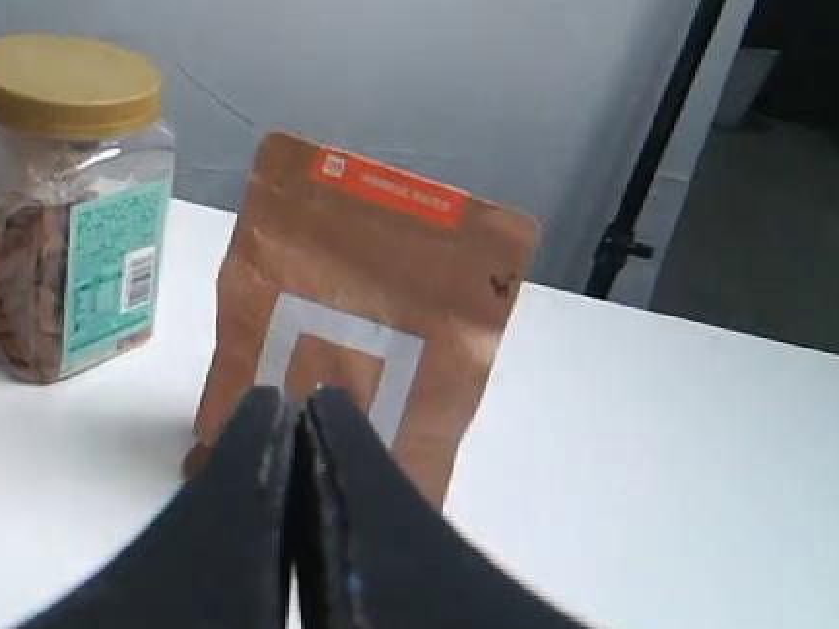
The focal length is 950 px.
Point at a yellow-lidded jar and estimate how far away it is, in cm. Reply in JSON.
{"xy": [59, 140], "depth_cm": 46.5}
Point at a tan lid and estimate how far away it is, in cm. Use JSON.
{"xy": [41, 84], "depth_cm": 46.7}
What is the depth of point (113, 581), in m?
0.072
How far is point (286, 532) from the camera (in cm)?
9.3
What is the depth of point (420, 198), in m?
0.407
